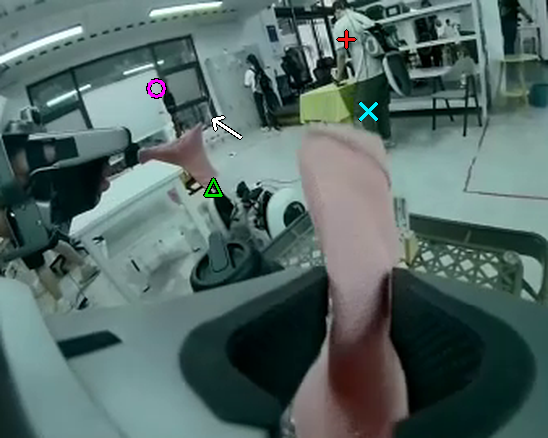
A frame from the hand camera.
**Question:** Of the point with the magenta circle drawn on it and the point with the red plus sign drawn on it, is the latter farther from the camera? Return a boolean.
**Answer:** False

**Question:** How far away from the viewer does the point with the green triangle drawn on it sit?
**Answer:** 8.5 ft.

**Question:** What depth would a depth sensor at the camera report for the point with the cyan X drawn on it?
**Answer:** 6.7 ft.

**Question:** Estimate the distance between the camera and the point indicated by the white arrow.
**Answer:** 18.2 ft.

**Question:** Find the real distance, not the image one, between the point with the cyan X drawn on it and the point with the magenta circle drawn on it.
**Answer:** 15.3 ft.

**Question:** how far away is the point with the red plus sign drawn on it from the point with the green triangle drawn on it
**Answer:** 6.4 ft.

